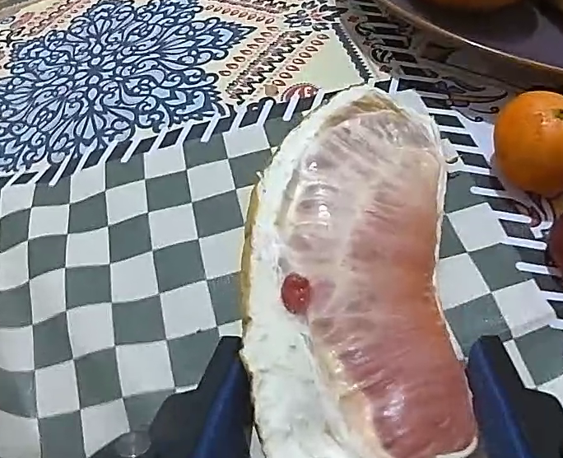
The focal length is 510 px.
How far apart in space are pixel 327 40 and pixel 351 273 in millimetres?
129

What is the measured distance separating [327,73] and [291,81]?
0.048 feet

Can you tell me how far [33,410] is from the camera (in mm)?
126

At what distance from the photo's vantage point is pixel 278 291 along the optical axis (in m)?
0.113

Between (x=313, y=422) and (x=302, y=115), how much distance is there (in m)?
0.116

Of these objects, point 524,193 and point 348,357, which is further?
point 524,193

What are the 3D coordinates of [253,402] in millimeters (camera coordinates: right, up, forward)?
(-7, -36, 103)

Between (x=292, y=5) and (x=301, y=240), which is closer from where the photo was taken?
(x=301, y=240)

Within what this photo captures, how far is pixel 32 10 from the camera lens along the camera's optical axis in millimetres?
264

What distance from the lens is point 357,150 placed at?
5.20 inches

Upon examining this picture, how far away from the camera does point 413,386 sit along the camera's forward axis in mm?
104

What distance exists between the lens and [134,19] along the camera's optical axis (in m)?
0.236

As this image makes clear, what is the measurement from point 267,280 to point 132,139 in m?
0.098

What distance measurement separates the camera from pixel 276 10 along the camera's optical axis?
226 millimetres

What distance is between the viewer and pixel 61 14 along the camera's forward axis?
0.253 meters

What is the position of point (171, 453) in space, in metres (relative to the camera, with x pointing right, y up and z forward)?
(-0.020, -0.038, 0.079)

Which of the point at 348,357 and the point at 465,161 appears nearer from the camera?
the point at 348,357
